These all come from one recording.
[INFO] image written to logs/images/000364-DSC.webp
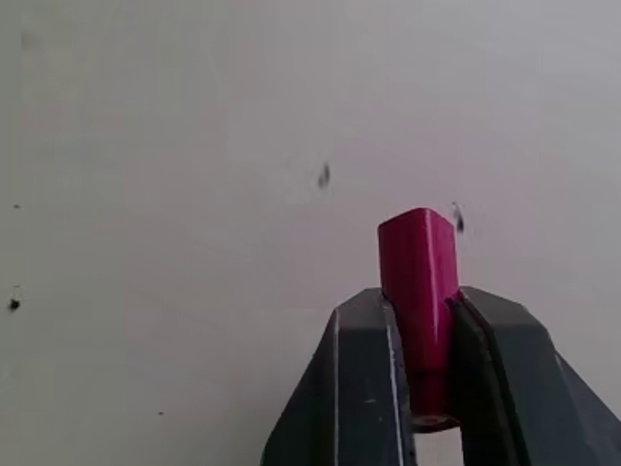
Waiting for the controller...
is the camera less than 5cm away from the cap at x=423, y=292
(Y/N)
N.
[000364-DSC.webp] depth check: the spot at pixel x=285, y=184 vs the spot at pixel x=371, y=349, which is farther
The spot at pixel x=285, y=184.
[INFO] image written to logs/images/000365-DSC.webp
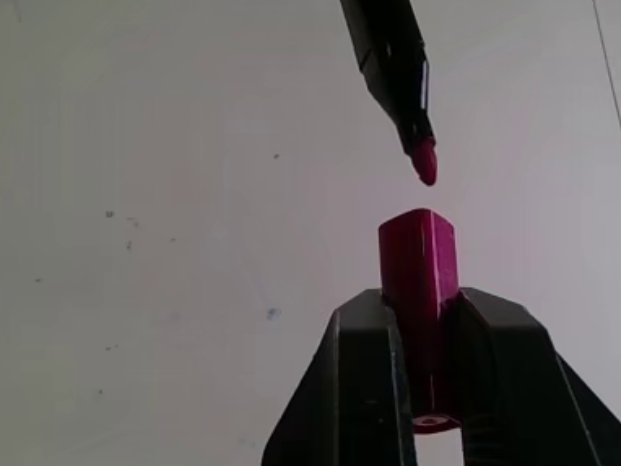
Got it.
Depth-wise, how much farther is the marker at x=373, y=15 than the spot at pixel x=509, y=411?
3.8cm.
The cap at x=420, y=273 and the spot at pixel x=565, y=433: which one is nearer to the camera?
The spot at pixel x=565, y=433.
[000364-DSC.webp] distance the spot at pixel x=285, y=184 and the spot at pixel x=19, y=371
6.5cm.
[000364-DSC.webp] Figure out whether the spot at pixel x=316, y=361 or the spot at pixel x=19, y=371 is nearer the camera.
The spot at pixel x=316, y=361.
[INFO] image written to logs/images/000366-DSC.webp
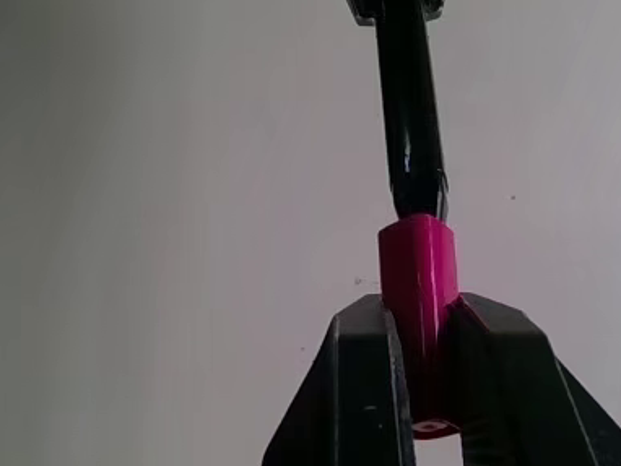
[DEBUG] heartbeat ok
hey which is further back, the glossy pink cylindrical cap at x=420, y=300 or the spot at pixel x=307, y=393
The glossy pink cylindrical cap at x=420, y=300.
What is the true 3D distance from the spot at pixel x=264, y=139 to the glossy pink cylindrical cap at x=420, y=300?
12.5cm.
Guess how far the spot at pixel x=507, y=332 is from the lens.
7.8cm.
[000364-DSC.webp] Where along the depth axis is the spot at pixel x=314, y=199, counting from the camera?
13.9cm.
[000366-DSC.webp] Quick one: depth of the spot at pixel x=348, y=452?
6.2cm.
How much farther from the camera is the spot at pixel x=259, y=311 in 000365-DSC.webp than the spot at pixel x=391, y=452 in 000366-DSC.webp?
12.5cm.
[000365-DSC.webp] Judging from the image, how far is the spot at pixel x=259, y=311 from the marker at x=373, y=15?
10.3cm.
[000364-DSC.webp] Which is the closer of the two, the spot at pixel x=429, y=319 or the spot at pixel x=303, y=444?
The spot at pixel x=303, y=444.
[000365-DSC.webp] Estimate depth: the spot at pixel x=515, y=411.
6.5cm.
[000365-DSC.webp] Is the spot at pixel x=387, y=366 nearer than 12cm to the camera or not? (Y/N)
Y.
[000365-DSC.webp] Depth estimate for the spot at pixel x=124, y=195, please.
18.2cm.
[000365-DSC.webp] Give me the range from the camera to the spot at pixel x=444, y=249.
10.0cm.
